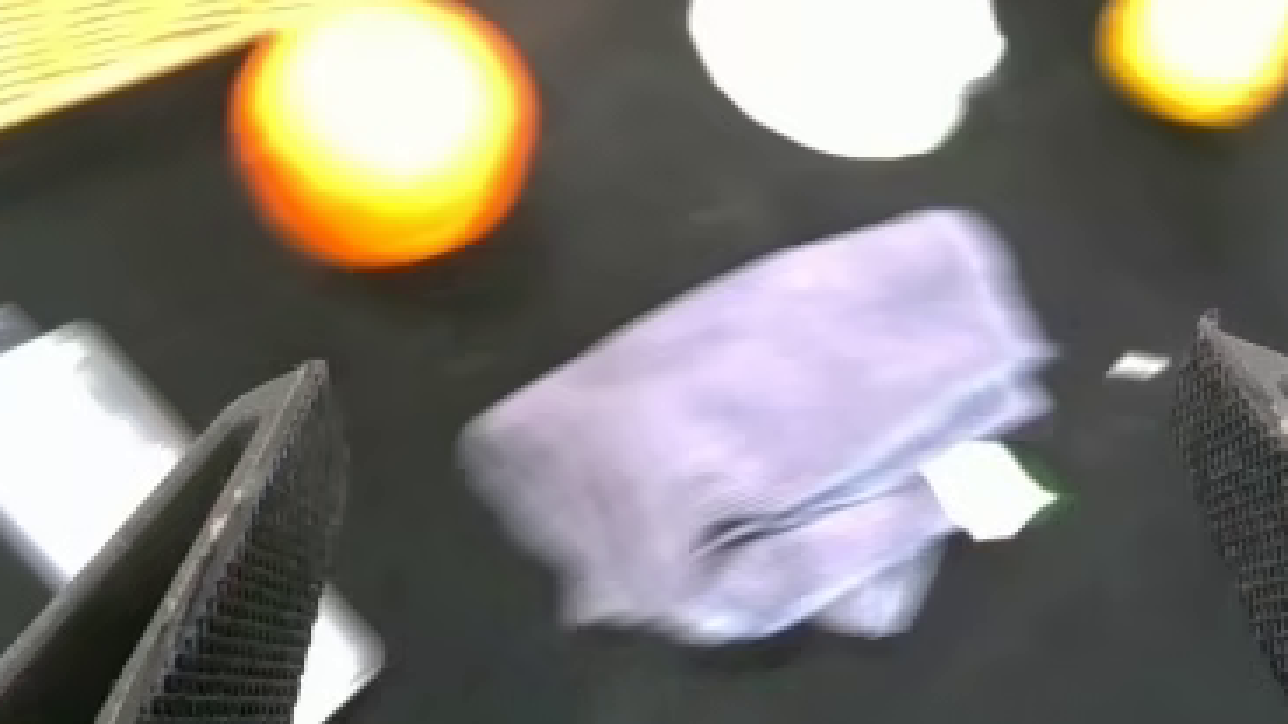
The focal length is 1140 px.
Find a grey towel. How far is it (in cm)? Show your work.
Pixel: (701, 459)
Edge pixels: (703, 289), (864, 635)
Apparent size = √((864 − 703)² + (635 − 289)²) = 382 px
True size ≈ 11.7 cm
Depth = focal length × true size ÷ apparent size = 1140 × 11.7 ÷ 382 = 34.9 cm
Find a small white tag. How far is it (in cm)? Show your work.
Pixel: (981, 480)
Edge pixels: (947, 451), (1021, 525)
Apparent size = √((1021 − 947)² + (525 − 451)²) = 105 px
True size ≈ 3.3 cm
Depth = focal length × true size ÷ apparent size = 1140 × 3.3 ÷ 105 = 35.8 cm
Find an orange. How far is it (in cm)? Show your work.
Pixel: (383, 99)
Edge pixels: (345, 3), (430, 255)
Apparent size = √((430 − 345)² + (255 − 3)²) = 266 px
True size ≈ 7.0 cm
Depth = focal length × true size ÷ apparent size = 1140 × 7.0 ÷ 266 = 30.0 cm
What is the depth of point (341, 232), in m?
0.313
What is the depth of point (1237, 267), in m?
0.478
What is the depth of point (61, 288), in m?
0.308
